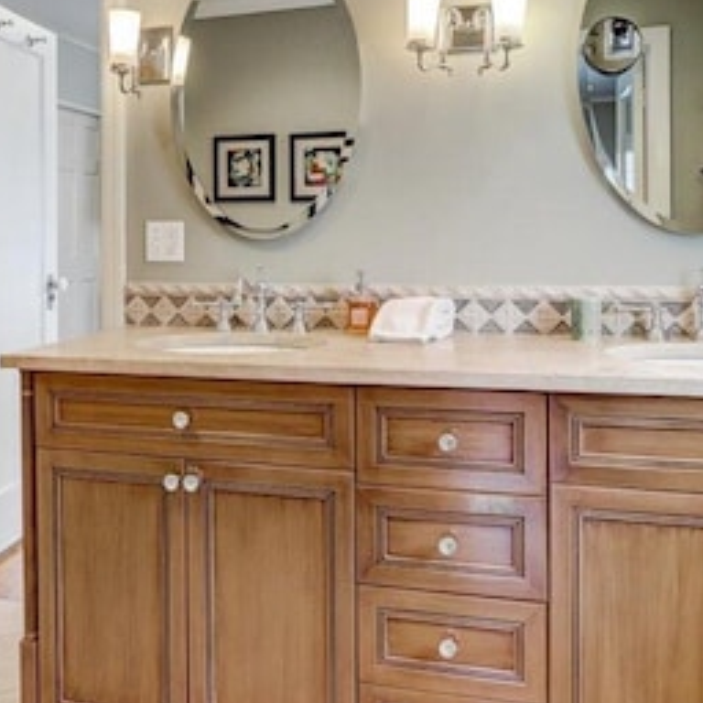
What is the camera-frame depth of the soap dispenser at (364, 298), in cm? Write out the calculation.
Edges: (360, 270), (367, 335)
Physical size parallel to the image plane ~ 17.5 cm
Apparent size = sqrt((367 - 360)**2 + (335 - 270)**2) = 65 px
Focal length ~ 800 px
Depth = focal length * physical size / apparent size = 800 * 17.5 / 65 = 215.4 cm
